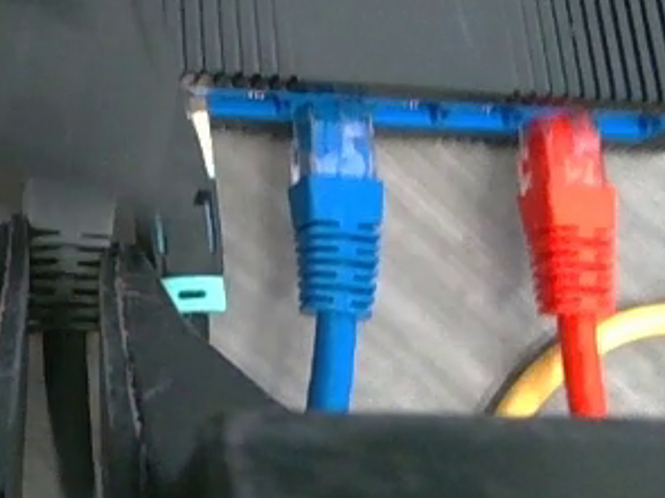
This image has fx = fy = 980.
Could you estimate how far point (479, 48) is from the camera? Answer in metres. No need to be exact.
0.17

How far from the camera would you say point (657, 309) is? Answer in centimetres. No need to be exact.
20

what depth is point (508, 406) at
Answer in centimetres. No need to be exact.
19

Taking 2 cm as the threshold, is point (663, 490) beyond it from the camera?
Yes

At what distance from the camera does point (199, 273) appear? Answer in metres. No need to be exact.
0.15

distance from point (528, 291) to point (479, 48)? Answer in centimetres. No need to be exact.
5

